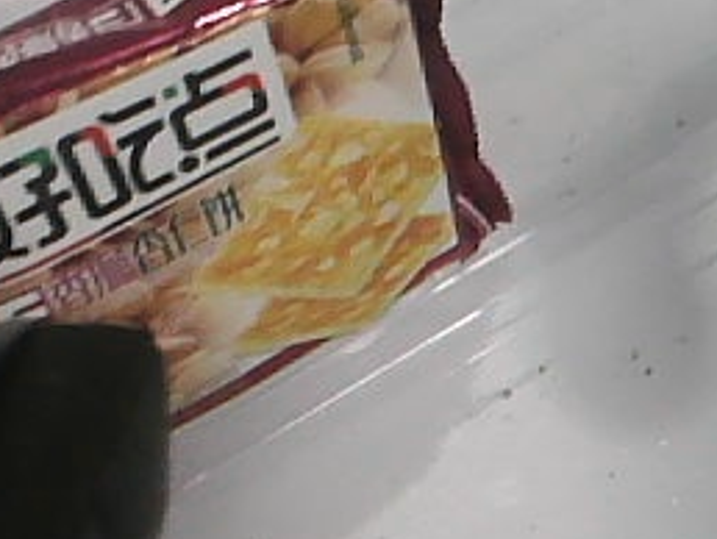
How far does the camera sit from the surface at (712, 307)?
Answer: 15.6 inches.
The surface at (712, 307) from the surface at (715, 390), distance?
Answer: 1.0 inches.
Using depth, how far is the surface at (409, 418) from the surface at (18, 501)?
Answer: 11.7 inches.
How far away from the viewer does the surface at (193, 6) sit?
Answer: 11.8 inches.
